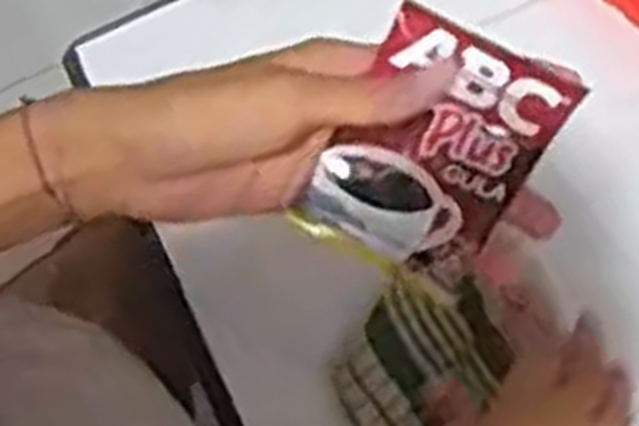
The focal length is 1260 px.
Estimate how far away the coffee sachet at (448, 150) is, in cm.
47.6
